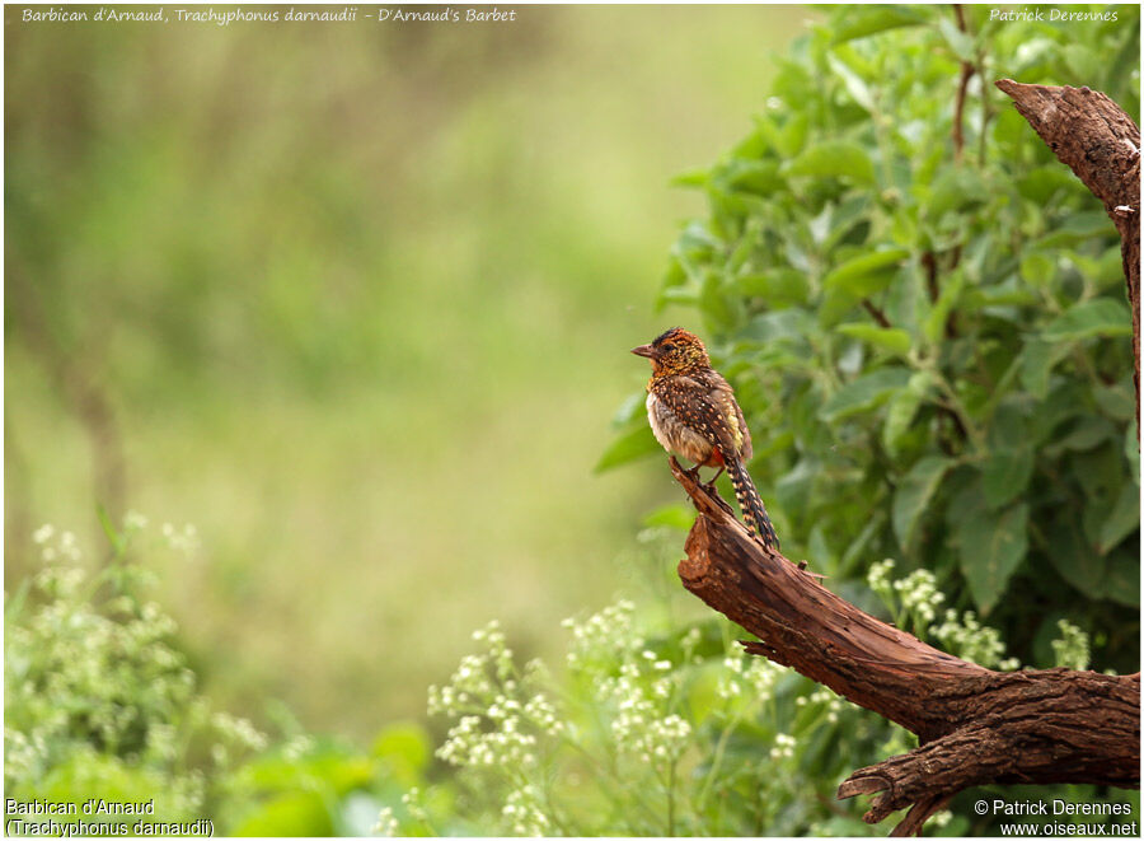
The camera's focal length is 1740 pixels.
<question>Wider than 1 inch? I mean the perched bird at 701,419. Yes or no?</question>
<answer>yes</answer>
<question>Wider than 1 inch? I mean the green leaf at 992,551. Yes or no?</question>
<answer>yes</answer>
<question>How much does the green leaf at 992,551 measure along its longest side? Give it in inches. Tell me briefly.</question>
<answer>It's 3.1 inches long.</answer>
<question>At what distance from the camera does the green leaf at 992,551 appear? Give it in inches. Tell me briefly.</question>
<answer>Its depth is about 51.9 inches.</answer>
